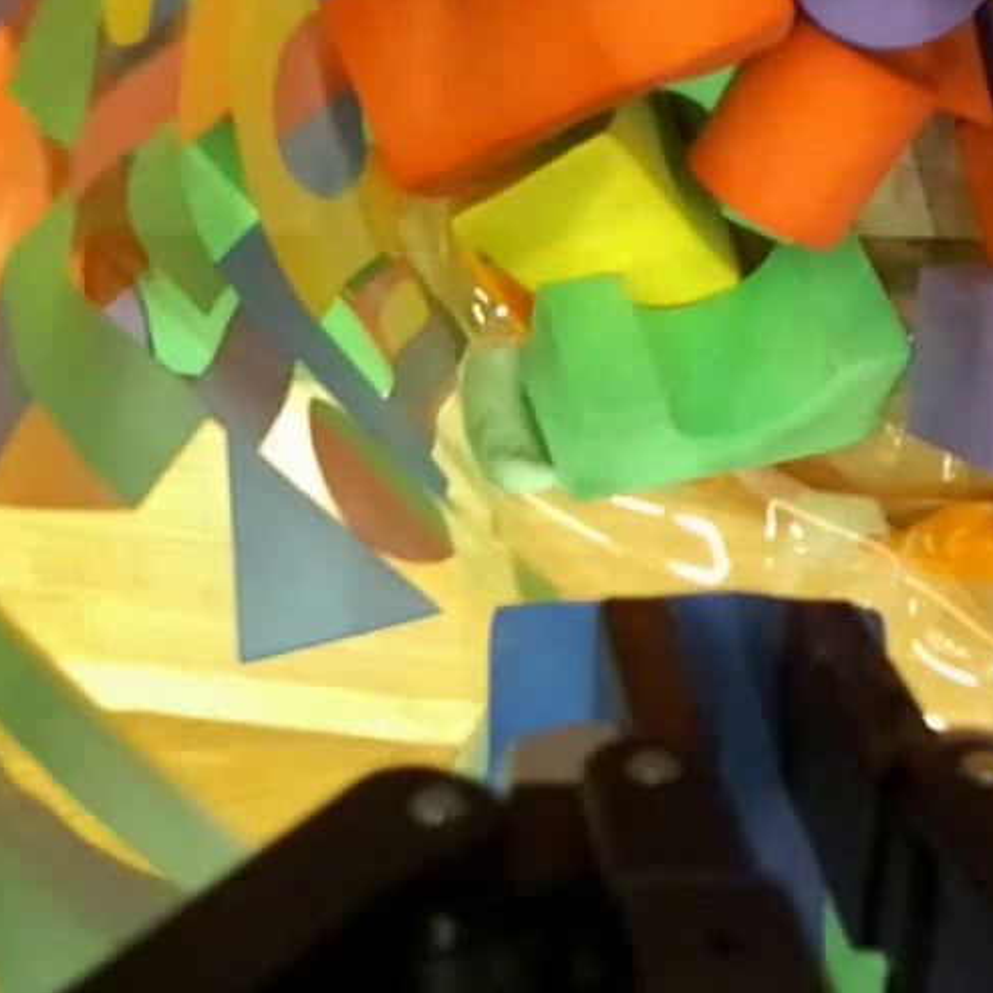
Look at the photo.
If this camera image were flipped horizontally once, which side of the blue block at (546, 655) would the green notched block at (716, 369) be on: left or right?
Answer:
left
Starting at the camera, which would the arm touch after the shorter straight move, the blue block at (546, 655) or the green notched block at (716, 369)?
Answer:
the blue block
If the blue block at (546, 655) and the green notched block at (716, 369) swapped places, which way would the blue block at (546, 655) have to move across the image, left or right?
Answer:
right
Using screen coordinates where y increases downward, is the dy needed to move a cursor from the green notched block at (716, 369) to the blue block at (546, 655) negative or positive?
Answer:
positive
